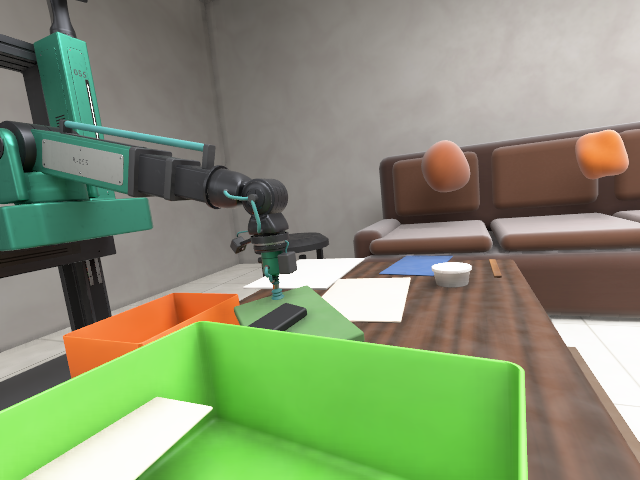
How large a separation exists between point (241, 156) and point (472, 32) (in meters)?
2.332

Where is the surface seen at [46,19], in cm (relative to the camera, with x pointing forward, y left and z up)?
(215.0, 170.2, 137.2)

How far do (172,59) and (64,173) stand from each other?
113.32 inches

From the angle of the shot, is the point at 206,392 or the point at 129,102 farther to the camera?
the point at 129,102

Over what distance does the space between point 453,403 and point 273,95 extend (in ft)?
11.473

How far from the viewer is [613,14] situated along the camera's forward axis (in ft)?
7.674

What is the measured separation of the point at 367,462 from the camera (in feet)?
1.138

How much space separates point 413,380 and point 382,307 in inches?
20.22

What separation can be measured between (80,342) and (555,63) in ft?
10.490

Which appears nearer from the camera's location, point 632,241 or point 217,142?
point 632,241

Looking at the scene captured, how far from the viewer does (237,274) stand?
10.780 ft

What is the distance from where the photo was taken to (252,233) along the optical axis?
61.1 cm

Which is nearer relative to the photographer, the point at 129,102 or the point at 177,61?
the point at 129,102

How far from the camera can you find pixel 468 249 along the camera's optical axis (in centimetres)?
170.2

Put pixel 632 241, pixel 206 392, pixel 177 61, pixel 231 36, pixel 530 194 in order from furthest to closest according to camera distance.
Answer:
1. pixel 231 36
2. pixel 177 61
3. pixel 530 194
4. pixel 632 241
5. pixel 206 392

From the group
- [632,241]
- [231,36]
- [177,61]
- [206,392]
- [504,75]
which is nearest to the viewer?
[206,392]

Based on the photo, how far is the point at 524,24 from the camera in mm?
2533

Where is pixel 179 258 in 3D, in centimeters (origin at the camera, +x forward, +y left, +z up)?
(305.6, 124.2, -16.4)

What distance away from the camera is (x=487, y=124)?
8.934 feet

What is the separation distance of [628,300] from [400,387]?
1.663 metres

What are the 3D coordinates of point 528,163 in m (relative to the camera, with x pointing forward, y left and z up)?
(2.175, -1.312, 0.481)

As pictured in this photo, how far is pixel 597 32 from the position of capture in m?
2.385

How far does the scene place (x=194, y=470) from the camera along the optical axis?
0.372m
